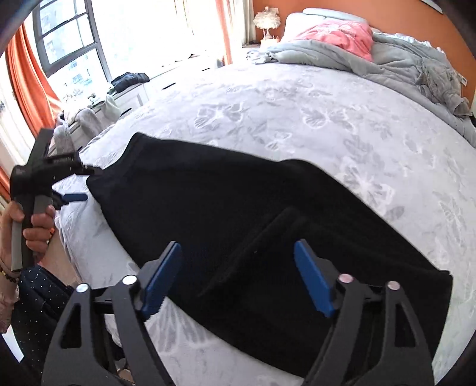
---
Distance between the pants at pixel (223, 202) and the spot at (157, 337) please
191mm
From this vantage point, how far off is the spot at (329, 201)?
218mm
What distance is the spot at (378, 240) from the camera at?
177mm
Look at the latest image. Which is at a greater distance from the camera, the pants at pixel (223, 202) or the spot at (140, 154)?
the spot at (140, 154)
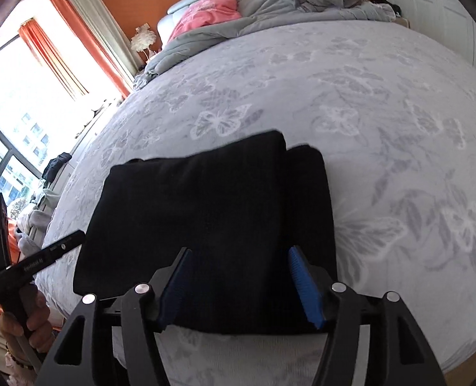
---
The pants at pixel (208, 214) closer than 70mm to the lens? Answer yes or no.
no
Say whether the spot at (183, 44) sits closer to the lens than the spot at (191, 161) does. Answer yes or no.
no
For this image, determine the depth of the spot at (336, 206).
171mm
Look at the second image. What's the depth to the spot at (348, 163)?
191mm
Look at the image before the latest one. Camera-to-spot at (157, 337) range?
142mm
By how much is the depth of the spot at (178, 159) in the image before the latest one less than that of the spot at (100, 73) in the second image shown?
1059mm
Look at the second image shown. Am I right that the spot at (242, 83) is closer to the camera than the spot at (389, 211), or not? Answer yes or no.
no
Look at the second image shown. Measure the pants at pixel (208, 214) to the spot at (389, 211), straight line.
170mm
